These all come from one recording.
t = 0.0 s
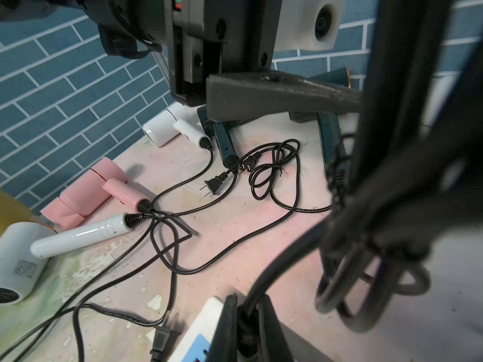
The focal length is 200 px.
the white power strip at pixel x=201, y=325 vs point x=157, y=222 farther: Point x=157, y=222
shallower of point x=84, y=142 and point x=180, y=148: Point x=180, y=148
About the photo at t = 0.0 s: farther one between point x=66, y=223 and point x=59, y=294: Point x=66, y=223
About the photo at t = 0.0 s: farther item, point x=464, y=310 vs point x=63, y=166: Point x=63, y=166
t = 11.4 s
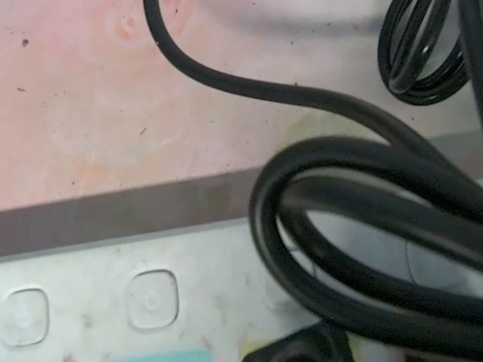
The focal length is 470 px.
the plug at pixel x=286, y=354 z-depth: 0.097 meters
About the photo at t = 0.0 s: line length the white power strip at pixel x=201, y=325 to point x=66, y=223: 0.379 meters
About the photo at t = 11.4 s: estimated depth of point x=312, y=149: 0.083 meters
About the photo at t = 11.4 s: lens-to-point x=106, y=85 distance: 0.197 meters
